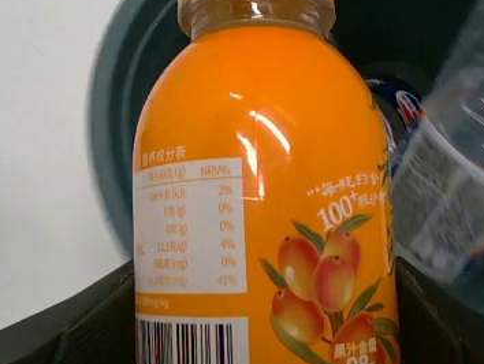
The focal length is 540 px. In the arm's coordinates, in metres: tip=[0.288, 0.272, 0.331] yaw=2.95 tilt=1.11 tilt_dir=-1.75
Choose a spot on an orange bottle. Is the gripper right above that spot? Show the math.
Orange bottle: at (265, 283)
Going straight down, the gripper lands at: (273, 266)
Gap right in the picture ≈ 0.002 m
Gap up in the picture ≈ -0.009 m
Picture right, in the arm's axes = (cos(yaw), sin(yaw)) = (cos(2.95), sin(2.95)) = (-0.982, 0.190)
Picture up, in the arm's axes = (-sin(yaw), cos(yaw)) = (-0.190, -0.982)
Move = gap right × picture right + gap up × picture up = 0.002 × (-0.982, 0.190) + (-0.009) × (-0.190, -0.982) = (0.000, 0.009) m
Target = tip + move = (0.288, 0.272) + (0.000, 0.009) = (0.288, 0.281) m
Distance to move = √(0.000² + 0.009²) = 0.009 m
Lined up (within 0.02 m)? 0.009 < 0.02, so yes
